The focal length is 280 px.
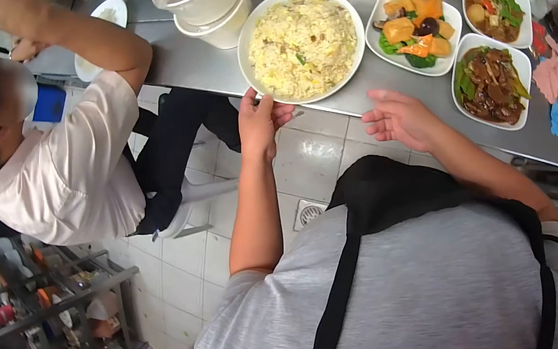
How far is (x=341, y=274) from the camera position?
0.21m

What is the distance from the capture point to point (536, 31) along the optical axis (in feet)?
1.07

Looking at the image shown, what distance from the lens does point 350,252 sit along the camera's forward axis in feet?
0.71

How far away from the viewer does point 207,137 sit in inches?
56.85

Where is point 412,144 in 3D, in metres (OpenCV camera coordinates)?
(0.192, -0.041, 0.374)

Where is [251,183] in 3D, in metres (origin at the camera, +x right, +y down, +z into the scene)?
(-0.039, 0.013, 0.396)

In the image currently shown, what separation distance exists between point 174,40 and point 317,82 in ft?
1.09

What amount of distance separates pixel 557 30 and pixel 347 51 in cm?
46.4

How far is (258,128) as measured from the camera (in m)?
0.39

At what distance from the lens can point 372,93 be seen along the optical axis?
40.3 centimetres

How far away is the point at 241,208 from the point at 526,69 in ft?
1.70

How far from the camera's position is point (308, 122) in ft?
4.17

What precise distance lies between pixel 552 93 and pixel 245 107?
56.2cm

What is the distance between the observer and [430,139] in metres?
0.33

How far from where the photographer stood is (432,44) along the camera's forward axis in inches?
13.43

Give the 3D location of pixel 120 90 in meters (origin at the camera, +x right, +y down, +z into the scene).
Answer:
(-0.304, -0.146, 0.453)
